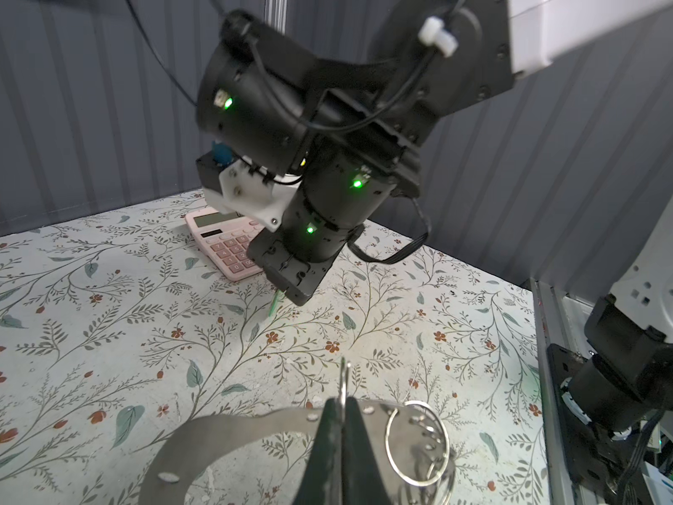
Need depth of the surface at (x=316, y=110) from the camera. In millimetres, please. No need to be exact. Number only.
160
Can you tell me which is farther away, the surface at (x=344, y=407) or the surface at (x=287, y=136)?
surface at (x=287, y=136)
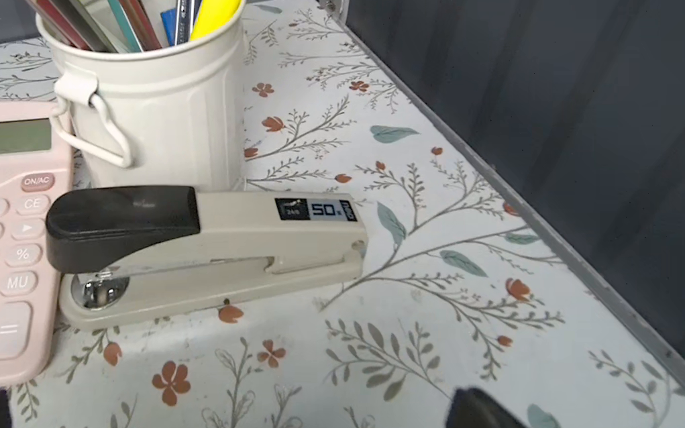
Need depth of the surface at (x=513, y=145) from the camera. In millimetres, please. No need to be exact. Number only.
355
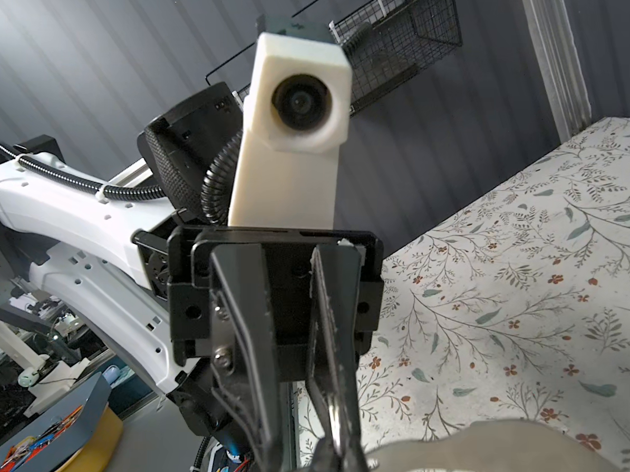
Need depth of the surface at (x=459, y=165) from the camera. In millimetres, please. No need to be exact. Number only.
737
